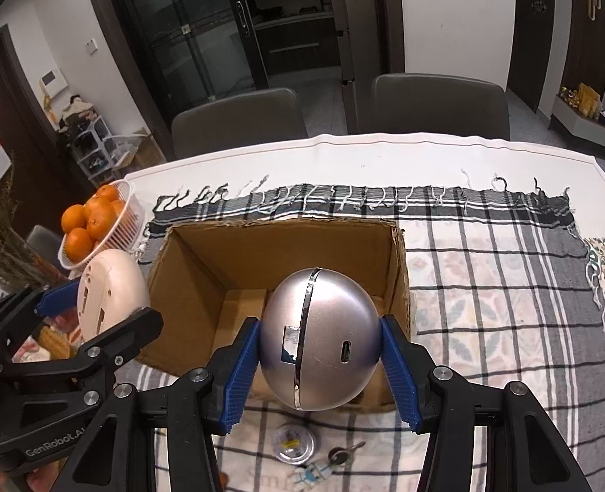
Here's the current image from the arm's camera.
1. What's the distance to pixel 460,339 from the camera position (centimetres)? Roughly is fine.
The distance from the camera to pixel 460,339 is 27 cm.
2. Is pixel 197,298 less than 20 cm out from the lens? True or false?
false
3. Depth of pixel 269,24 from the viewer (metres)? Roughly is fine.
The z-distance from the camera to pixel 269,24 is 2.29 m.
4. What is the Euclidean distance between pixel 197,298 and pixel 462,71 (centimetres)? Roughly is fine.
The estimated distance from pixel 462,71 to pixel 197,298 is 146 cm.
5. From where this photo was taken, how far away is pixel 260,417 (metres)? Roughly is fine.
The estimated depth of pixel 260,417 from the camera is 0.27 m.
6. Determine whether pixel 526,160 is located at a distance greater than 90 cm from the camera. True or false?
false
